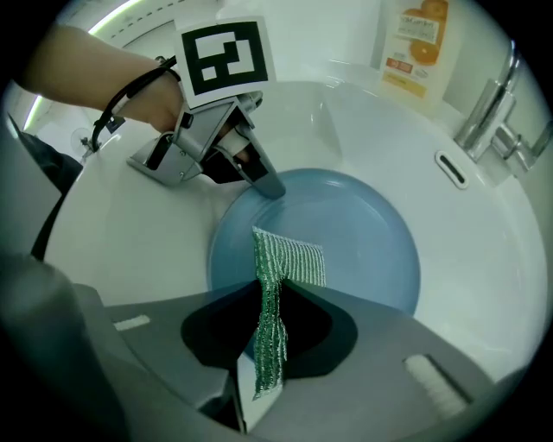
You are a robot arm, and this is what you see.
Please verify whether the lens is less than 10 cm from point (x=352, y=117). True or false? false
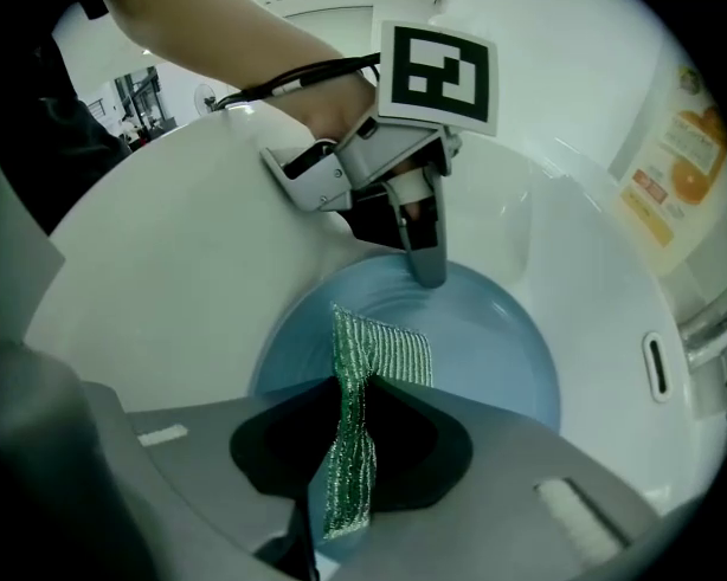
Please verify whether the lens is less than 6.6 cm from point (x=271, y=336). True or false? false
